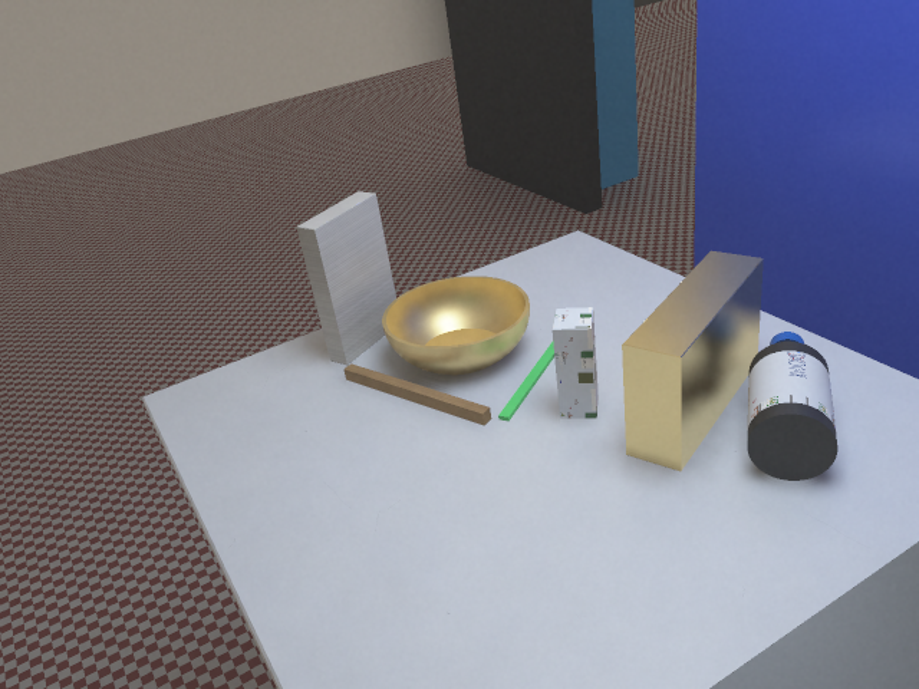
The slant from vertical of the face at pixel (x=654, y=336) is 90 deg.
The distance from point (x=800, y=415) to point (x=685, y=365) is 9.1 cm.
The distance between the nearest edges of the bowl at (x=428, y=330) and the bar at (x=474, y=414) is 1.9 cm.
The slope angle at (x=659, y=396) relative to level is 90 deg.
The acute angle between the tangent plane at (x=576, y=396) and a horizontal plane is 90 deg.
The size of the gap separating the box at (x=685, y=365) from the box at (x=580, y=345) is 4.7 cm.
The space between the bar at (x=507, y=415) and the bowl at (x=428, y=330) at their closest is 2.7 cm.
